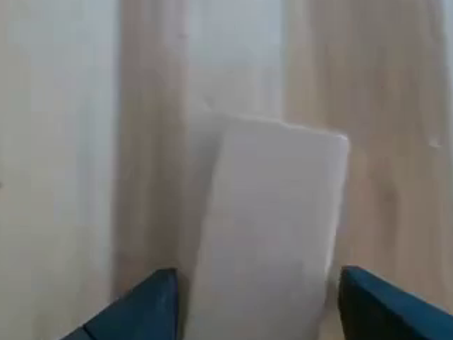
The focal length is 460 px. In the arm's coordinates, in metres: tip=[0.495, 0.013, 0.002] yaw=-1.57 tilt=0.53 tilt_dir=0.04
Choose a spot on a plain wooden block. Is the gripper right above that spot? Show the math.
Plain wooden block: pixel (264, 258)
Going straight down, the gripper lands at: (266, 286)
Error right in the image ≈ -0.001 m
Error up in the image ≈ 0.007 m
Image right, in the arm's axes = (cos(yaw), sin(yaw)) = (cos(-1.57), sin(-1.57)) = (0.001, -1.000)
Image up, in the arm's axes = (-sin(yaw), cos(yaw)) = (1.000, 0.001)
Move = error right × image right + error up × image up = -0.001 × (0.001, -1.000) + 0.007 × (1.000, 0.001) = (0.007, 0.001) m
Target = tip + move = (0.495, 0.013) + (0.007, 0.001) = (0.502, 0.014) m
Distance to move = √(0.007² + 0.001²) = 0.007 m
Lined up (within 0.02 m)? 0.007 < 0.02, so yes
